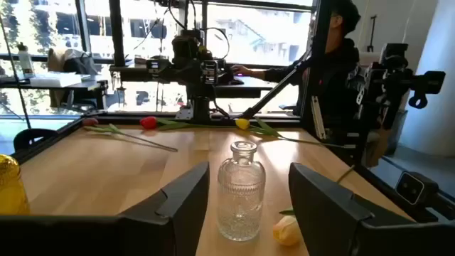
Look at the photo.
Is the strip of image to the left of the yellow vase at (15, 206) narrower than the strip to its right? yes
If every pixel's x is replaced by image width minus x, does the yellow tulip at (286, 230) then sit to the right or left of the yellow vase at (15, 206)? left
